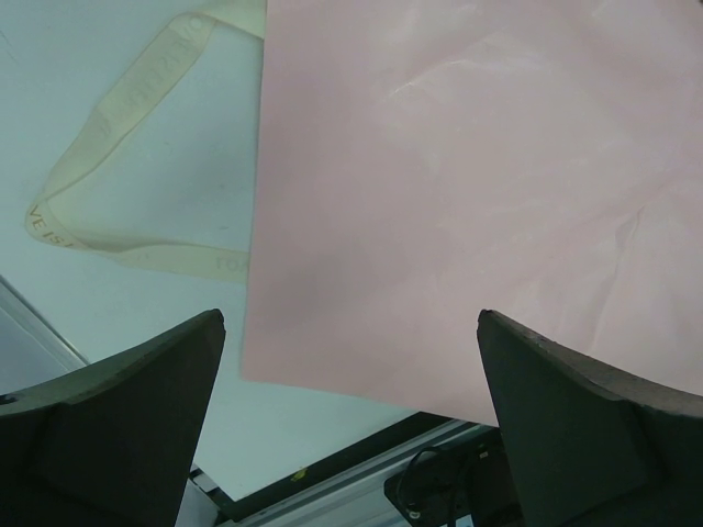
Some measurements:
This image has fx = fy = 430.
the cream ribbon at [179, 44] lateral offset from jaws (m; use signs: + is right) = -0.106
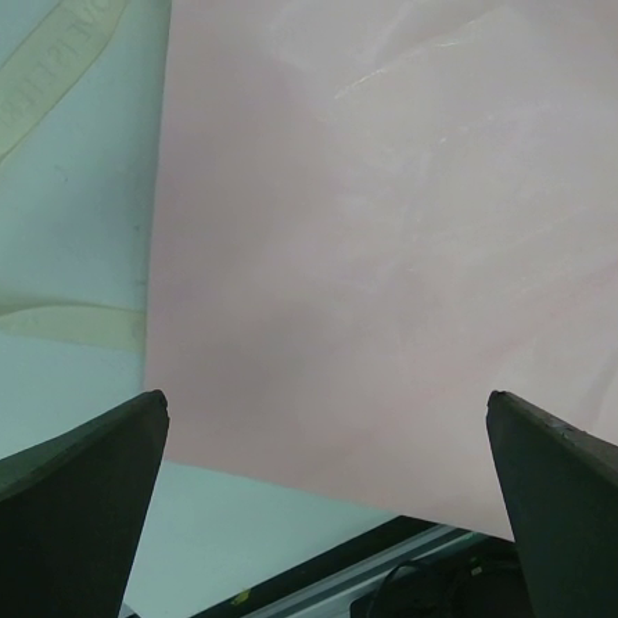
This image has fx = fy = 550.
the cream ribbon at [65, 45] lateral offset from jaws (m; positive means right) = -0.118
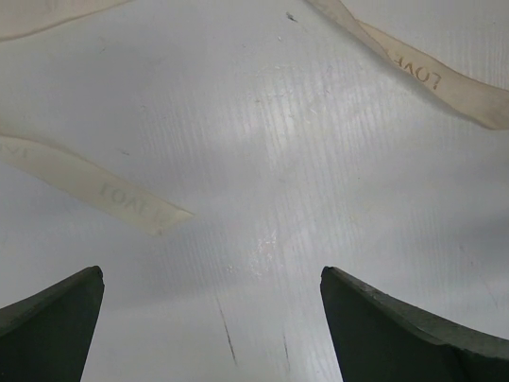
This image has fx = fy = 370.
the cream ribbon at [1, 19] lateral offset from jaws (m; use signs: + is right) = -0.123
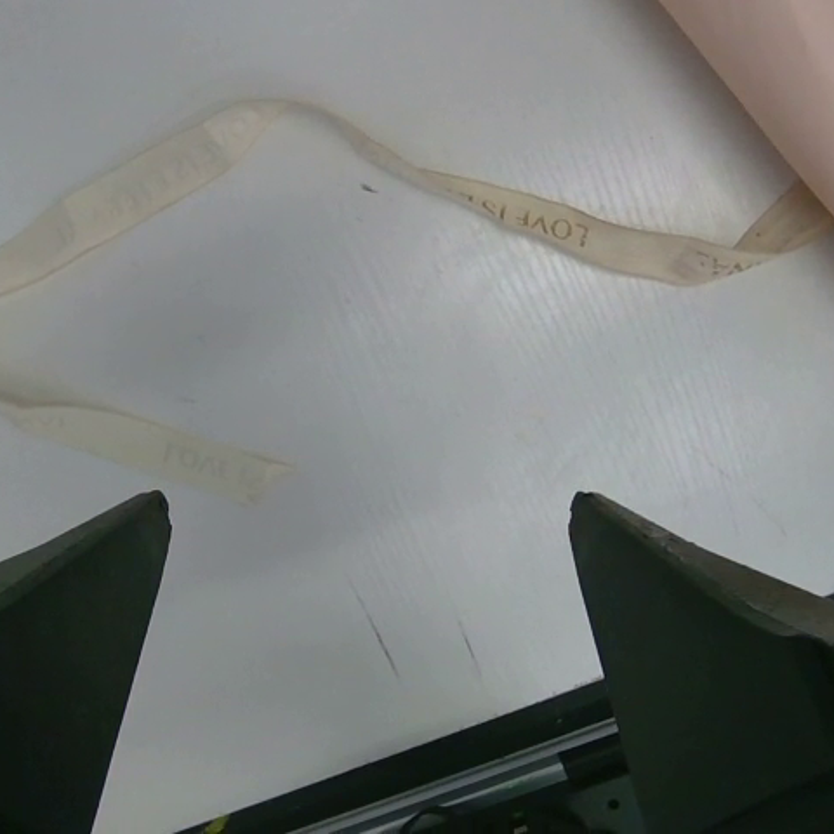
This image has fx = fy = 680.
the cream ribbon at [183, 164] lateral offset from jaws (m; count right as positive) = -0.085
